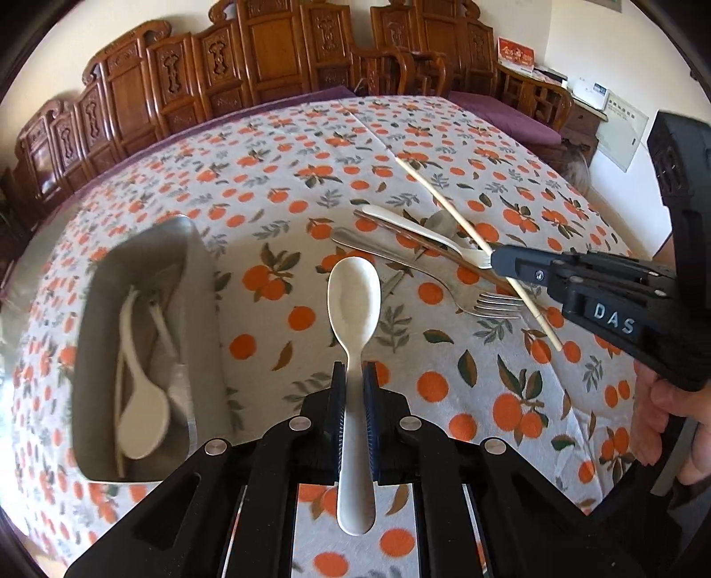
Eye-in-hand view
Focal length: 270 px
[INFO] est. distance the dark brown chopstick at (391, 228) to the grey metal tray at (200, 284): 17 cm
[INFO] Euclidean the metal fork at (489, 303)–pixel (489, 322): 2 cm
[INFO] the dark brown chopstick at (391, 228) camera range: 25 cm
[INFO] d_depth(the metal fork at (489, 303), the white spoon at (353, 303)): 5 cm
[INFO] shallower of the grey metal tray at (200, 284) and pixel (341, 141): the grey metal tray at (200, 284)
